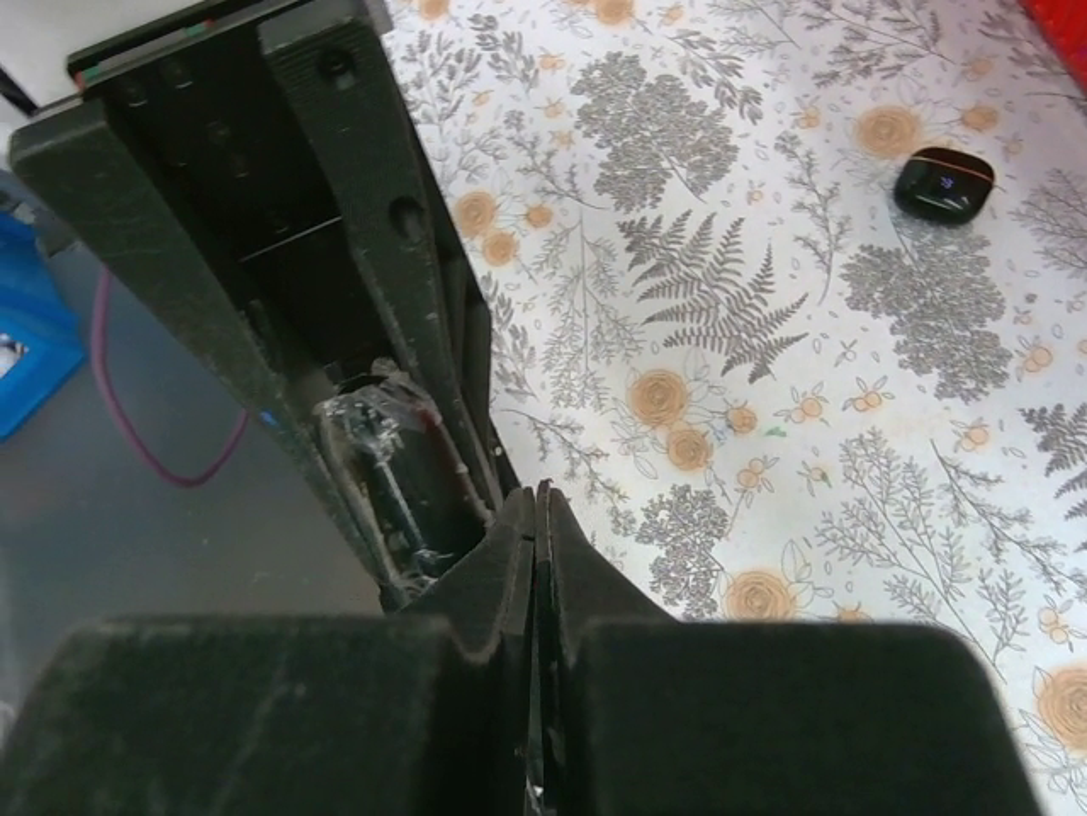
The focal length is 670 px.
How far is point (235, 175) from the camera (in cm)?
15.4
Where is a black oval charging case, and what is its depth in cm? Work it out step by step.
Position in the image: (945, 186)
Edge pixels: (903, 172), (985, 199)
Span in the image = sqrt((985 - 903)^2 + (199 - 172)^2) = 86 px
Physical span: about 5.0 cm
Depth = focal length * physical span / span in the image = 670 * 5.0 / 86 = 39.0 cm
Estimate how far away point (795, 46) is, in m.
0.483
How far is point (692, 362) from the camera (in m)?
0.456
